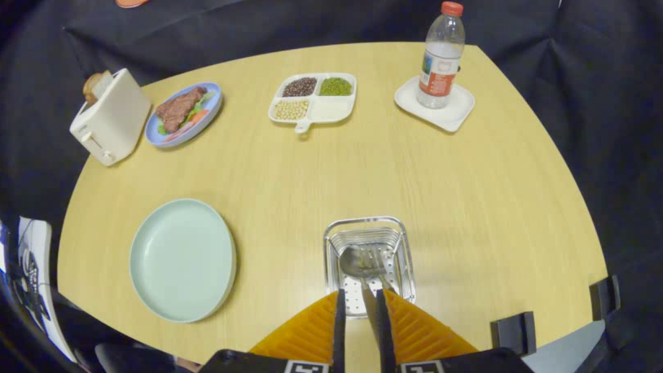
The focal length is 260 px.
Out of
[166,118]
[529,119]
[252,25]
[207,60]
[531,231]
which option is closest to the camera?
[531,231]

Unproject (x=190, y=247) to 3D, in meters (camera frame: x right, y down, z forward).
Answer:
(-0.224, 0.108, 0.358)

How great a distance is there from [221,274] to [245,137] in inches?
11.64

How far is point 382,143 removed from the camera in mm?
432

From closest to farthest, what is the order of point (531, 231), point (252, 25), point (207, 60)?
point (531, 231) → point (252, 25) → point (207, 60)

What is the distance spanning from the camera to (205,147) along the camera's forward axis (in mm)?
488

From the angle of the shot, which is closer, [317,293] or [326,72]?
[317,293]

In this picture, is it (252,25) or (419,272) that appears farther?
(252,25)

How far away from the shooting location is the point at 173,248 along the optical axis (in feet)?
1.18

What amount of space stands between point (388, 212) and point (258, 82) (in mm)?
485

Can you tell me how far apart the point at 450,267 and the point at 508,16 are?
86.4 centimetres

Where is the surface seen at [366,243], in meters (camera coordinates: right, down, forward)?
(0.042, 0.081, 0.313)

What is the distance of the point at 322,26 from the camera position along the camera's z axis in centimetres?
66.3

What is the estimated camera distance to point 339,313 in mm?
116

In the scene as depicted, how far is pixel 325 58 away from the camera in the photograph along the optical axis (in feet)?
2.01

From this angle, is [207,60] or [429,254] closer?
[429,254]

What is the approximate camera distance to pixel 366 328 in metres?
0.27

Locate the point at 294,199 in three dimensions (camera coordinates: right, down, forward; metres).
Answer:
(-0.056, 0.022, 0.392)

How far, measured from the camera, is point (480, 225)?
1.055 ft

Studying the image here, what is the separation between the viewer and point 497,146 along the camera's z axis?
40.0 cm

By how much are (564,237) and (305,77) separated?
627 millimetres

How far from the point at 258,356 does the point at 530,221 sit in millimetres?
402

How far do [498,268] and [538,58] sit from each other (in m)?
0.85
